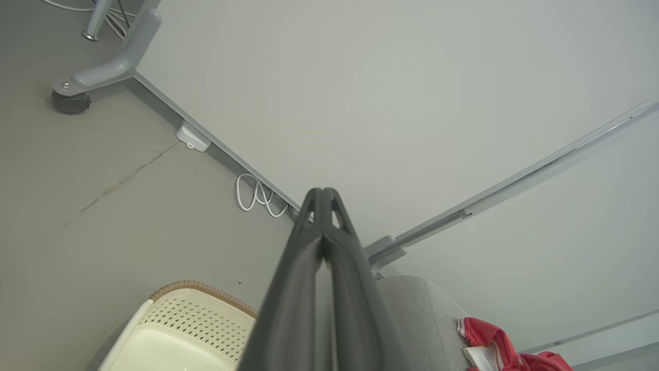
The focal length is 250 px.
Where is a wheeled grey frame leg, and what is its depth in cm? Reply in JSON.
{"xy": [115, 71], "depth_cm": 59.5}
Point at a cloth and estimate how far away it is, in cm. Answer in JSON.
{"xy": [490, 354], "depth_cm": 51.1}
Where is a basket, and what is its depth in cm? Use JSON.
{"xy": [186, 331], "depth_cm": 45.3}
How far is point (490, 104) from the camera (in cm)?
63.8
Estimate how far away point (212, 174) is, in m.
0.753
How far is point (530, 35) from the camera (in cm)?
54.8
